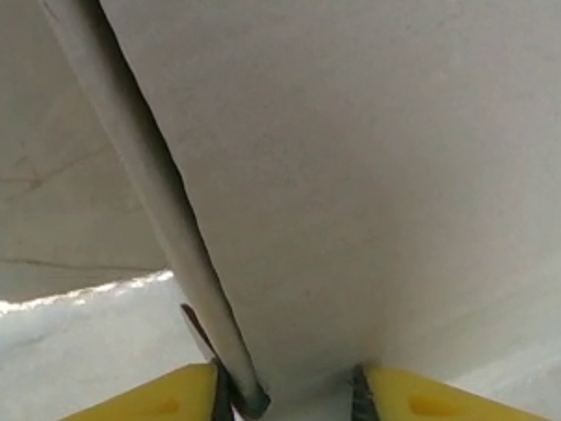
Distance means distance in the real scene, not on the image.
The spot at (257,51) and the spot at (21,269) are 1.8 inches apart.
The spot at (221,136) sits 3.9 inches from the camera.
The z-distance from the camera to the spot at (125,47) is 3.6 inches.
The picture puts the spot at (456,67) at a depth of 4.1 inches.
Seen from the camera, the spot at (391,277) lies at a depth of 4.5 inches.
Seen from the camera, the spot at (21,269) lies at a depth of 4.1 inches.
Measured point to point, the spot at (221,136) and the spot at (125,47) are 0.7 inches apart.
